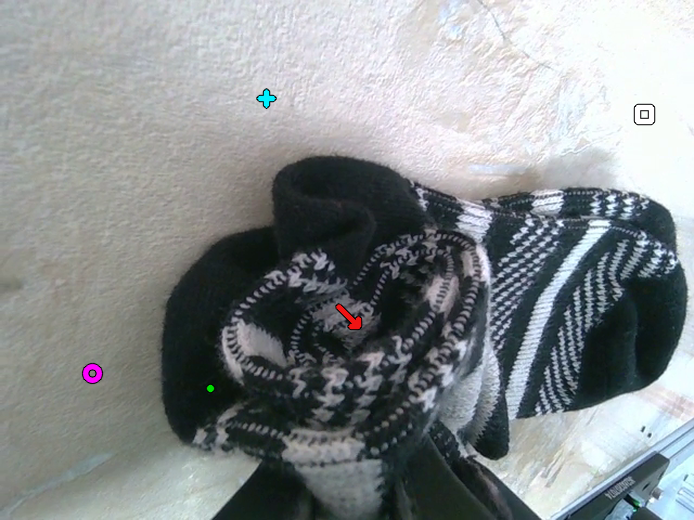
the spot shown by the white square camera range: 149 mm.
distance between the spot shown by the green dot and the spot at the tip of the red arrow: 30 mm.
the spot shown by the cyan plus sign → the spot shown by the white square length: 144 mm.
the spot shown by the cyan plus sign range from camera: 74 mm.
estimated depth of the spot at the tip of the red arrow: 86 mm.
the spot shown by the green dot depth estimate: 78 mm.
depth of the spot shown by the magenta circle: 75 mm.
